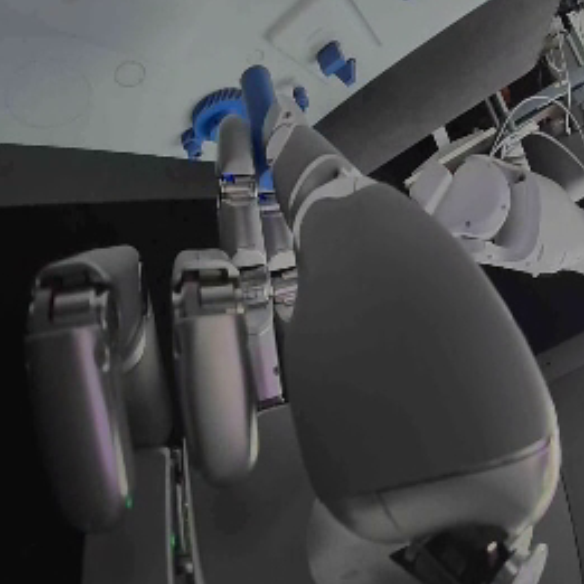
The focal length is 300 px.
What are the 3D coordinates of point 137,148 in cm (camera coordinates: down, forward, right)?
(-10.2, 25.5, -15.1)

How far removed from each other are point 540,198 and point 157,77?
401 mm

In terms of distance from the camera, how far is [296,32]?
197 millimetres

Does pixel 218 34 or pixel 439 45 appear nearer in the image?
pixel 218 34

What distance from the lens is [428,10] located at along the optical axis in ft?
0.706

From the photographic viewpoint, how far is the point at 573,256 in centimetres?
28.2

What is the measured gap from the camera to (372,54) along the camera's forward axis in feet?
0.861

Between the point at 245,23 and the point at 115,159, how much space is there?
0.170m

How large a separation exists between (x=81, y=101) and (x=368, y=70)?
28.5 cm

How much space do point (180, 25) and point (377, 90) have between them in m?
0.292

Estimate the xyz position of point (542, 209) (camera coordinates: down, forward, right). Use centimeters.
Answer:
(-6.6, 26.3, 28.9)

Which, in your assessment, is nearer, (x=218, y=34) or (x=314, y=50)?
(x=218, y=34)

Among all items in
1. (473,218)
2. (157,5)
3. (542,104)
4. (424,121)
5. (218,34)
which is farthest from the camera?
(542,104)

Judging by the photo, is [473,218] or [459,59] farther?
[459,59]

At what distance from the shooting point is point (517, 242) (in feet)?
0.922

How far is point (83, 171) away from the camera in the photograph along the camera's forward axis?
9.70 inches

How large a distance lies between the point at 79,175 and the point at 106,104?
0.095 m

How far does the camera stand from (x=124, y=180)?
29.9 centimetres

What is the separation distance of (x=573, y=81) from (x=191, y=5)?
5.650 ft

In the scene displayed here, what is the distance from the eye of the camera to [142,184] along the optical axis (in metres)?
0.328

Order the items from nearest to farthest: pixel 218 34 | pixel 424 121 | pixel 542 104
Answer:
pixel 218 34
pixel 424 121
pixel 542 104

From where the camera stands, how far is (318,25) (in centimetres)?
19.8

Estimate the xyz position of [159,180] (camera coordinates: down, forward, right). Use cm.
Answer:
(-10.2, 33.7, -16.3)
